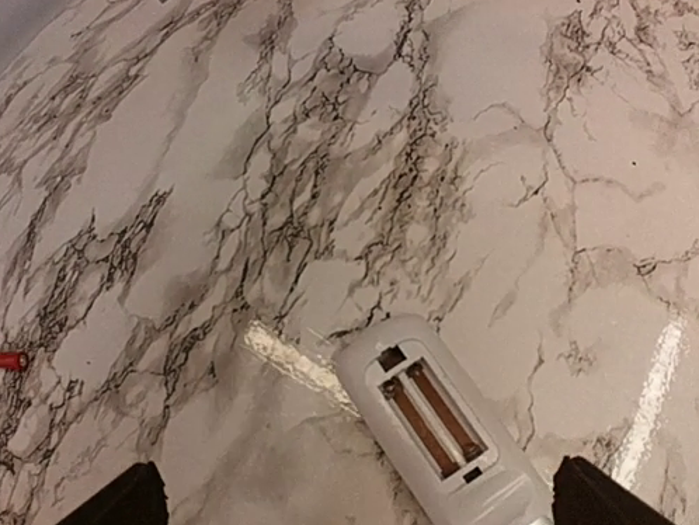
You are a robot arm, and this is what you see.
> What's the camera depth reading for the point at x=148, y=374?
0.220 meters.
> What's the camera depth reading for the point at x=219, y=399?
0.210 meters.
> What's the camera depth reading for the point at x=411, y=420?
0.177 meters.
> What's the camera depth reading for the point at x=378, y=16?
0.304 meters.
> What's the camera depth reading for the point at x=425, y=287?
0.218 meters.
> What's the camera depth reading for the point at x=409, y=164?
0.247 meters.
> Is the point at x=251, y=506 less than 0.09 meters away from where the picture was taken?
No.
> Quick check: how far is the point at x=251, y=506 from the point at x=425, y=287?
0.127 meters.
